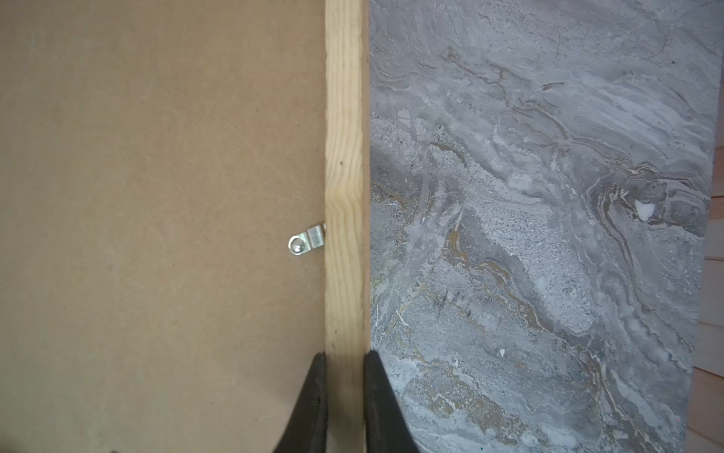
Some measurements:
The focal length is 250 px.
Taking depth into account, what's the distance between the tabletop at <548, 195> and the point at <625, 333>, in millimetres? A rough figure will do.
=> 147
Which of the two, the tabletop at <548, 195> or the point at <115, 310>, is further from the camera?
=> tabletop at <548, 195>
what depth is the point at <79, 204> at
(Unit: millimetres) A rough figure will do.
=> 156
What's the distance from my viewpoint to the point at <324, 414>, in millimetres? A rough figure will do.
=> 70
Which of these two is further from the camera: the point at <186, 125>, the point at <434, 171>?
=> point at <434, 171>
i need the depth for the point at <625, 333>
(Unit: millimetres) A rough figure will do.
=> 245
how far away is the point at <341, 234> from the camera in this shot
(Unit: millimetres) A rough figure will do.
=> 83
